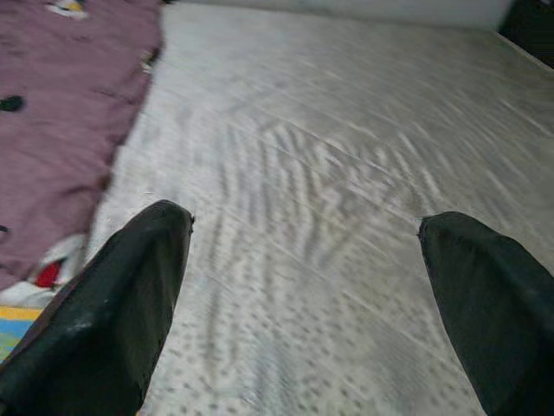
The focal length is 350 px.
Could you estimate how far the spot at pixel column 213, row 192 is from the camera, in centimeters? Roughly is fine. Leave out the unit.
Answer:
57
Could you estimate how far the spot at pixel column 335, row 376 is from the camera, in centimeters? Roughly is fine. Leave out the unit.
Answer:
39
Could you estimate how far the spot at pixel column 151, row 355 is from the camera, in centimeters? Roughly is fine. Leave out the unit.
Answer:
8
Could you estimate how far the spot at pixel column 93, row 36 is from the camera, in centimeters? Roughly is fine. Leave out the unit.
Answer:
85
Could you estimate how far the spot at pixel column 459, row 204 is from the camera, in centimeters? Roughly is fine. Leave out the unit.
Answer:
63
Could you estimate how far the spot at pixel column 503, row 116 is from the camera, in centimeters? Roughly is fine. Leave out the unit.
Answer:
90
